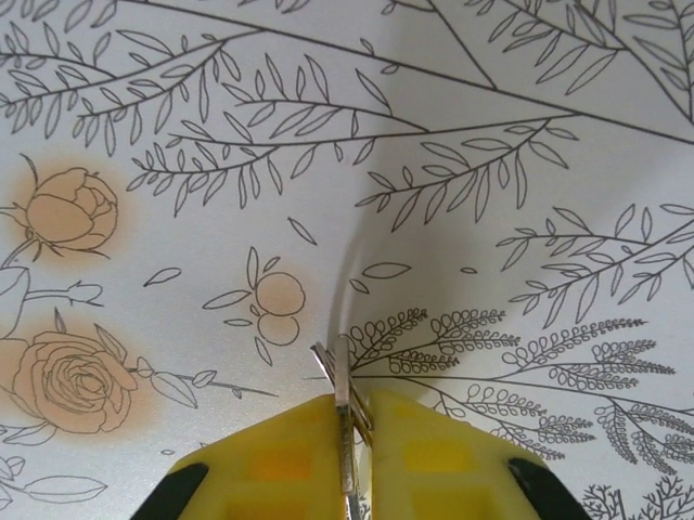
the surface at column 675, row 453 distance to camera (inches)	3.7
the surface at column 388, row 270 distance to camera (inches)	3.3
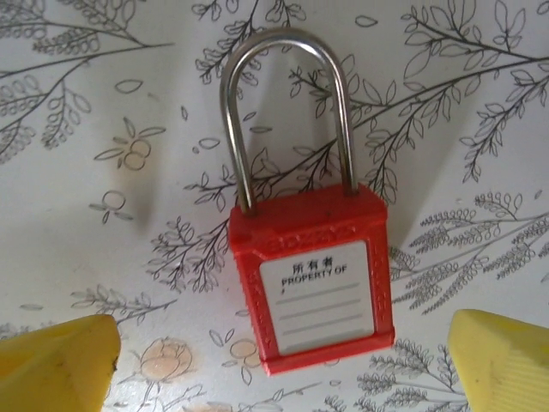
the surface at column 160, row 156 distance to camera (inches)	3.5
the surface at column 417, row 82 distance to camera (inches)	3.5
